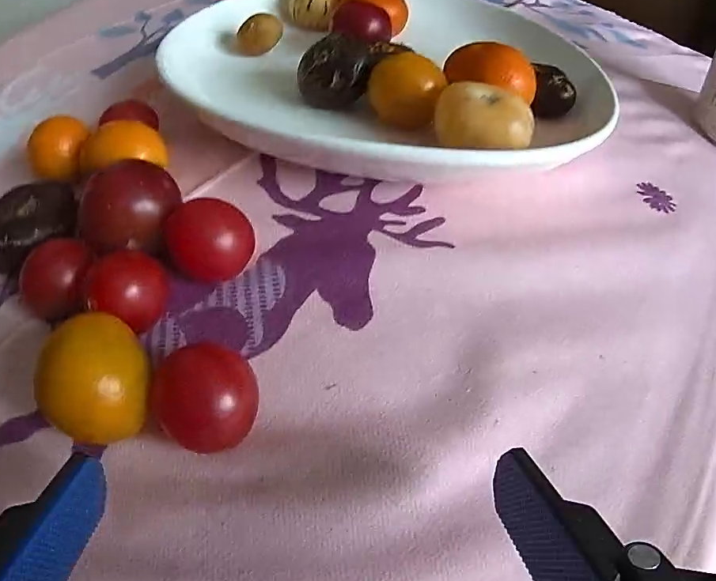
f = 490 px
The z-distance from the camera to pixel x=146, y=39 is 31 cm.
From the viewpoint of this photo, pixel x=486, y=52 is 21 cm away.
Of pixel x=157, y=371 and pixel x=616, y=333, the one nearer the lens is pixel x=157, y=371.
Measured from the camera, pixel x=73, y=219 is 16 cm away.
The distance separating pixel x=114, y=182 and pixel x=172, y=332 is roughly 6 cm.
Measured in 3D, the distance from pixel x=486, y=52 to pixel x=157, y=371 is 20 cm.
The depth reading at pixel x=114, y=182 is 15 cm.
